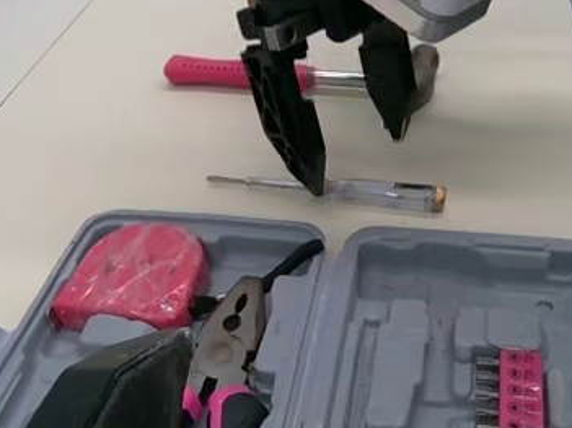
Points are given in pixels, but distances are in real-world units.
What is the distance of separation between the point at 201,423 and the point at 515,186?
0.675 ft

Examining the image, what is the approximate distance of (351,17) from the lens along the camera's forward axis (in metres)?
0.27

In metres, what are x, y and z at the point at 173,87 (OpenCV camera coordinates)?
(-0.073, -0.083, 0.453)

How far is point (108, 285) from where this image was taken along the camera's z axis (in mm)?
281

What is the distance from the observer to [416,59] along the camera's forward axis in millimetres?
407

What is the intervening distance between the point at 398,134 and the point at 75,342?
0.602 feet

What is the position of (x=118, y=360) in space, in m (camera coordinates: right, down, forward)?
(-0.020, 0.018, 0.080)

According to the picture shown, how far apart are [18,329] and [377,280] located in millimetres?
149

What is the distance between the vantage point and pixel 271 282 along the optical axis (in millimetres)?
281

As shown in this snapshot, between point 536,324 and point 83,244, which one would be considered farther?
point 83,244

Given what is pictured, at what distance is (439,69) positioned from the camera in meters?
0.44

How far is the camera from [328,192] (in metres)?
0.35

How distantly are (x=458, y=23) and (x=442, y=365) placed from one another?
0.418 feet

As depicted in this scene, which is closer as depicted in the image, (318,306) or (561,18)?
(318,306)

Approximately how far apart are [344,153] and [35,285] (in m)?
0.18

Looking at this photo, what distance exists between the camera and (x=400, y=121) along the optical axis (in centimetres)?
32.7

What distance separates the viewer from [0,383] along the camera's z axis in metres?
0.25

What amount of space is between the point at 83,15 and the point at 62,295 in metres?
0.34

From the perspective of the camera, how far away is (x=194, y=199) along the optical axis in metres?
0.36

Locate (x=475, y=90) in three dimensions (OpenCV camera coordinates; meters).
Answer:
(0.122, -0.079, 0.413)

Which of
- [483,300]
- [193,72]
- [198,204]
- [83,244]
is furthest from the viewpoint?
[193,72]

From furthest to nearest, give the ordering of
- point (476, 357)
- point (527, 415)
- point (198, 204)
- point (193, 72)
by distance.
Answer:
1. point (193, 72)
2. point (198, 204)
3. point (476, 357)
4. point (527, 415)

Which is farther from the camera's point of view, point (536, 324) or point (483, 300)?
point (483, 300)
